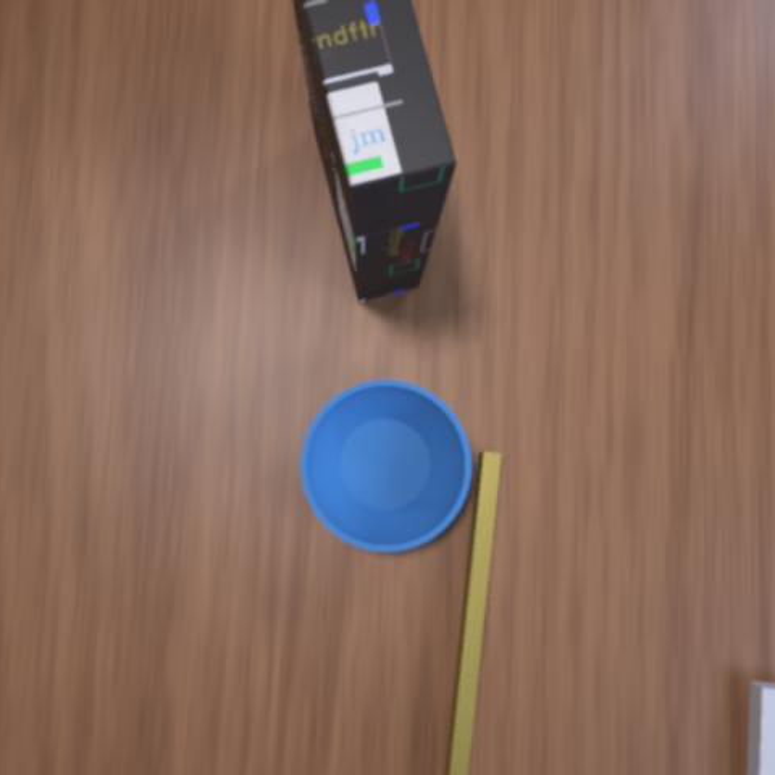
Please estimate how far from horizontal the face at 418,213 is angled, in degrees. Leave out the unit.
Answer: 90
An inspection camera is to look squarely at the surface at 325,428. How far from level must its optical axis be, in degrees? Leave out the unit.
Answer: 30
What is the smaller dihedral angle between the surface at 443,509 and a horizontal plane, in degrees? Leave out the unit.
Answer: 60
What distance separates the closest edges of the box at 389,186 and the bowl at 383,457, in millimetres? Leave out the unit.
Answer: 47
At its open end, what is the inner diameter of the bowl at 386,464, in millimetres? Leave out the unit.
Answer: 80
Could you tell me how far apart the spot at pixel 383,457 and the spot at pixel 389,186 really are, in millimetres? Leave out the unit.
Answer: 180
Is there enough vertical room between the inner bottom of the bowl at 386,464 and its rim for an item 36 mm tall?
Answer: No.
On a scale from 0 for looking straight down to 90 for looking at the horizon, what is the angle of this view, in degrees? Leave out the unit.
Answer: 6
